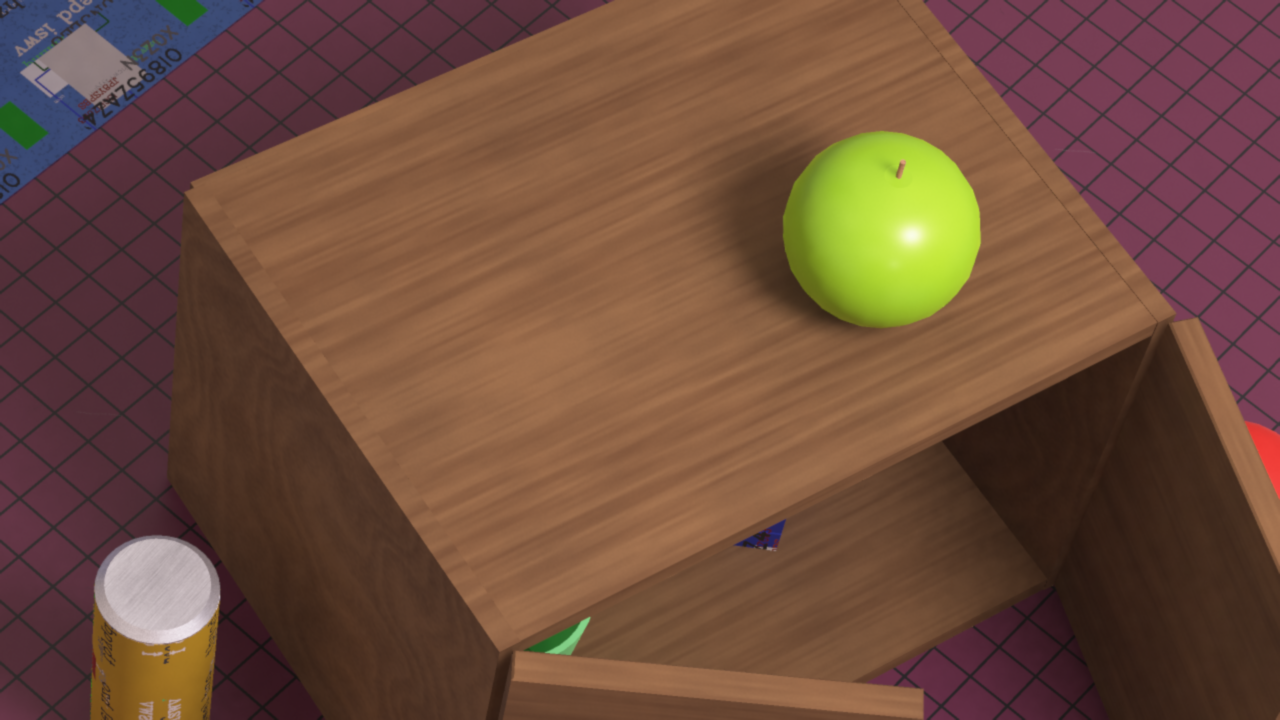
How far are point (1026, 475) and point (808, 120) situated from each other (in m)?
0.227

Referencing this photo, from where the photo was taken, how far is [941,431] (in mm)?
1655

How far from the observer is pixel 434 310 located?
65.11 inches

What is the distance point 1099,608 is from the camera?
1.838 meters

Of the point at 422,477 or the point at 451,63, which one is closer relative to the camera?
the point at 422,477

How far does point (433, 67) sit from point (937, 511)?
35.4 centimetres

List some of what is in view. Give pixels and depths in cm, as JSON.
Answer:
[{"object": "can", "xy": [154, 632], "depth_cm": 166.1}]

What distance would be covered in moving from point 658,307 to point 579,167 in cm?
7.8

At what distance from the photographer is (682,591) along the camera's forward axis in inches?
72.85

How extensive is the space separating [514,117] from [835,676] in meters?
0.315

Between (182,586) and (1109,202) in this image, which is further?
(1109,202)

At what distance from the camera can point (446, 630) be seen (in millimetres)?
1611

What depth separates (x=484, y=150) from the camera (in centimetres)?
170.3

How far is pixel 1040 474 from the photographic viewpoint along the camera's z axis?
184.5 centimetres

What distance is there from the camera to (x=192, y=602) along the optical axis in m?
1.671

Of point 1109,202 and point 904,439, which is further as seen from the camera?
point 1109,202

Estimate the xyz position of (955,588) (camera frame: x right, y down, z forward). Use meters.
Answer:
(0.149, 0.108, 1.871)

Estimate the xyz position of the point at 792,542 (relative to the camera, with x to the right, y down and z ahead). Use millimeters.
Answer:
(72, 87, 1873)
